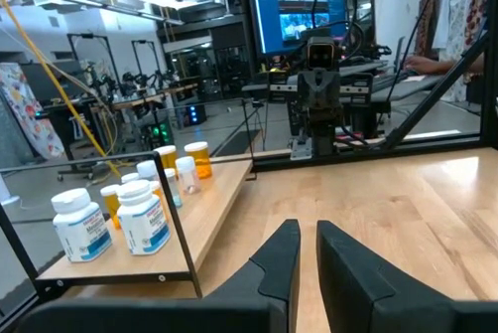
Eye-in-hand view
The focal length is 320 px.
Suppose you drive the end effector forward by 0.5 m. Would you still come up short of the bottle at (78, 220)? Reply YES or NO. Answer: NO
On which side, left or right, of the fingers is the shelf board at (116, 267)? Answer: left
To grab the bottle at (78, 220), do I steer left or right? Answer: left
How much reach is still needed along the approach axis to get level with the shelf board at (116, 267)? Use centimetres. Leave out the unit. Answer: 22.0
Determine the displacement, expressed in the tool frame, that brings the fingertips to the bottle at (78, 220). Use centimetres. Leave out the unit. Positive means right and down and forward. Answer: [-24.5, 11.5, 24.3]
